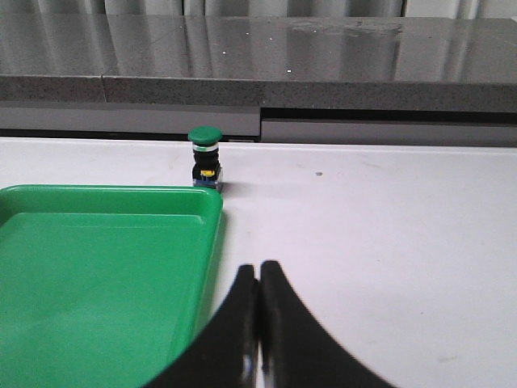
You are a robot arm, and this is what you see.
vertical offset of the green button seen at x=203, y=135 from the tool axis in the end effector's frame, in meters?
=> Down: 0.031 meters.
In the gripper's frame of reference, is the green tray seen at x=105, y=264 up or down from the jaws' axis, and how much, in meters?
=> Down: 0.129 meters.
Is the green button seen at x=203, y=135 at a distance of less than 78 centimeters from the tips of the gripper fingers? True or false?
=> True.
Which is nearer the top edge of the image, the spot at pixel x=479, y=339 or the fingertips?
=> The fingertips.
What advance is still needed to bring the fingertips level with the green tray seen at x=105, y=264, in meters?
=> Around 0.226 meters.
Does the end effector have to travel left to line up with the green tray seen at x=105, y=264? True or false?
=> True.
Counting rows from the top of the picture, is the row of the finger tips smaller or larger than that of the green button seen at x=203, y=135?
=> Larger.
